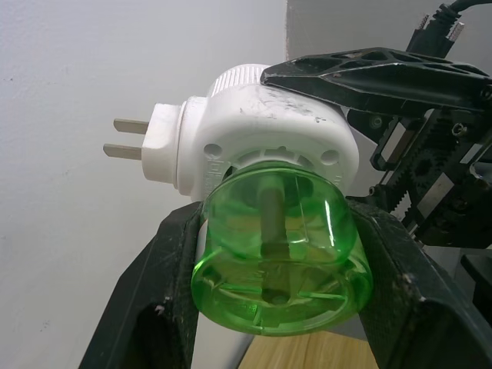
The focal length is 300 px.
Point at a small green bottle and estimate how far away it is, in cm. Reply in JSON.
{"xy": [282, 269], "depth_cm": 6.5}
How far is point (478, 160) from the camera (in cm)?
10.2
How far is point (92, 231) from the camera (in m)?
0.253
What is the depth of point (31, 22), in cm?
19.3
